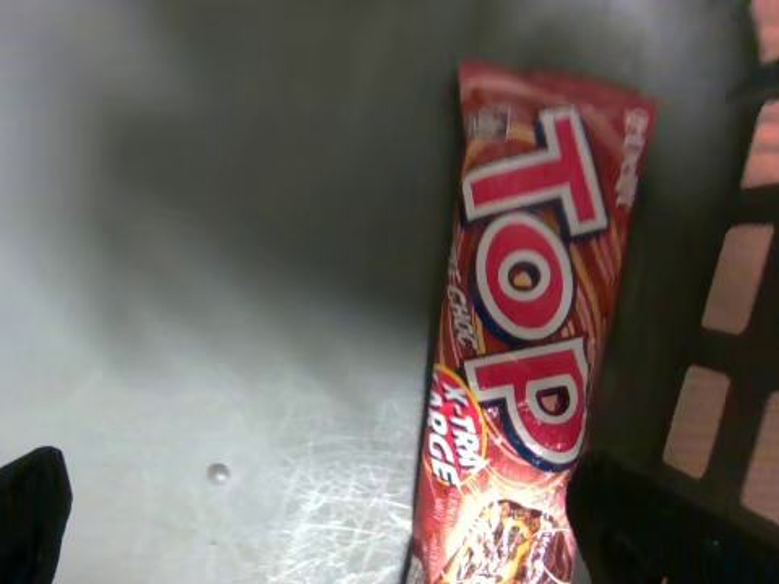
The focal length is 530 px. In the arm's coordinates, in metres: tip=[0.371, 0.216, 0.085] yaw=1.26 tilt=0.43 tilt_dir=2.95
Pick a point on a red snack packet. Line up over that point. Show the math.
Red snack packet: at (557, 128)
Where the gripper would land: (322, 398)
Error right in the image ≈ 0.063 m
Error up in the image ≈ 0.077 m
Image right, in the arm's axes = (cos(yaw), sin(yaw)) = (cos(1.26), sin(1.26)) = (0.306, 0.952)
Image up, in the arm's axes = (-sin(yaw), cos(yaw)) = (-0.952, 0.306)
Move = error right × image right + error up × image up = 0.063 × (0.306, 0.952) + 0.077 × (-0.952, 0.306) = (-0.054, 0.084) m
Goal = tip + move = (0.371, 0.216) + (-0.054, 0.084) = (0.317, 0.300) m
Length of the move = √((-0.054)² + 0.084²) = 0.100 m
Lined up before moving (within 0.02 m)? 0.100 ≥ 0.02, so no
